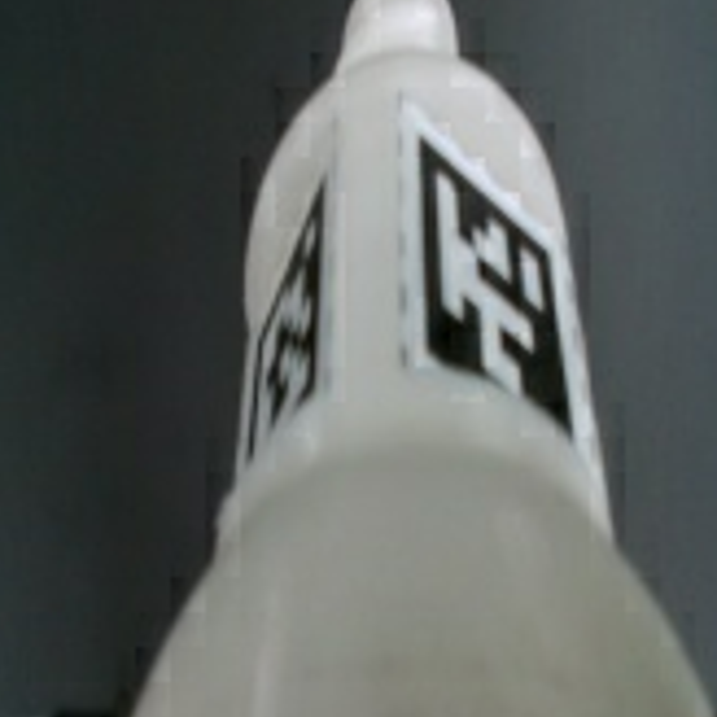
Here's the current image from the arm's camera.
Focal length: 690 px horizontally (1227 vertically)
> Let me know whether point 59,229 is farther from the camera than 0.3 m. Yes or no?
no
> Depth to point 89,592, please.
about 0.217 m
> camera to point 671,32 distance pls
about 0.237 m
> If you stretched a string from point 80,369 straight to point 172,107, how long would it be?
about 0.054 m
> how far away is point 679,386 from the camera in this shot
about 0.242 m
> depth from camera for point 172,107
about 0.216 m
